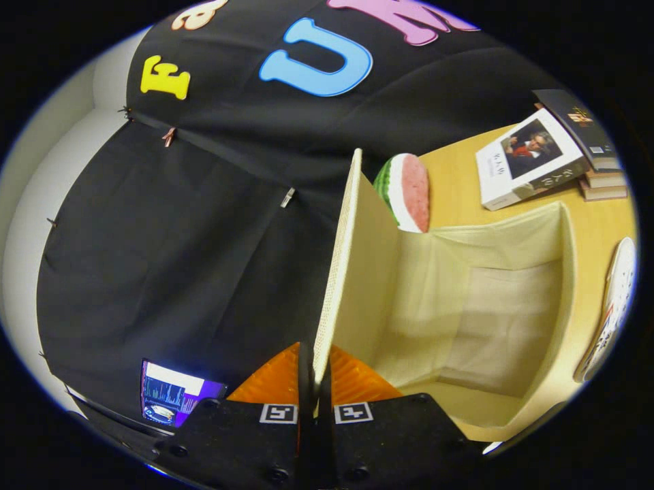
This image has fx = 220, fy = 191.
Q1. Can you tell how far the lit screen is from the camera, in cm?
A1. 45.8 centimetres

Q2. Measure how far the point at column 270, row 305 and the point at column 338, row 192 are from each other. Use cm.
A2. 71.0 centimetres

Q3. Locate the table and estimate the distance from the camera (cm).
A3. column 460, row 171, 50.0 centimetres

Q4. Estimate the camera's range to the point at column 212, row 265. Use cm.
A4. 89.2 centimetres

